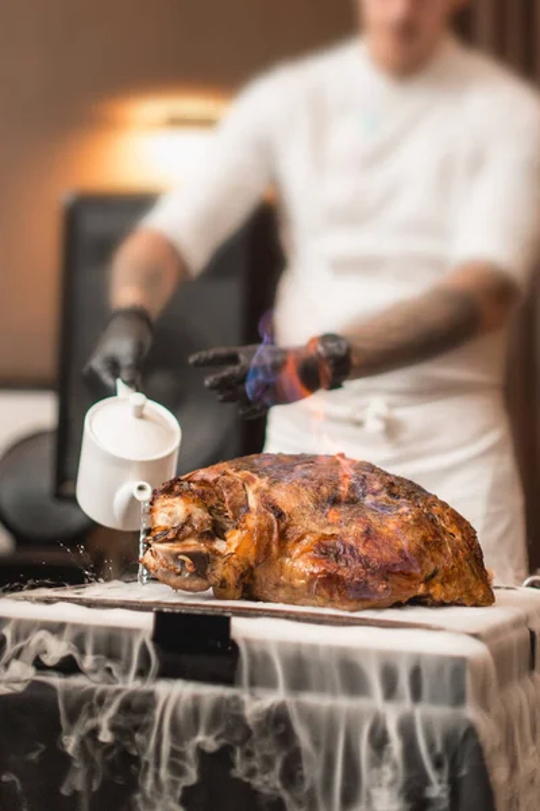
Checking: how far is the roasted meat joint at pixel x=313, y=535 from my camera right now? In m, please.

Approx. 1.76 metres

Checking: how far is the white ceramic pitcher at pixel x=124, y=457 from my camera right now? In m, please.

Approx. 1.99 metres

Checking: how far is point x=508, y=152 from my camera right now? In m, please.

Approx. 2.38 metres

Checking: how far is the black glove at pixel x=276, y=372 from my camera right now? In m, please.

Approx. 2.08 metres

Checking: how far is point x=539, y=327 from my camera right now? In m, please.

Approx. 2.52 metres

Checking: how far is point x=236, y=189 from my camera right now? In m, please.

Approx. 2.47 metres

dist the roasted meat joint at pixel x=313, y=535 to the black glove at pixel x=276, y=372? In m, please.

Approx. 0.37 metres

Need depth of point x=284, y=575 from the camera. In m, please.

Approx. 1.74 metres

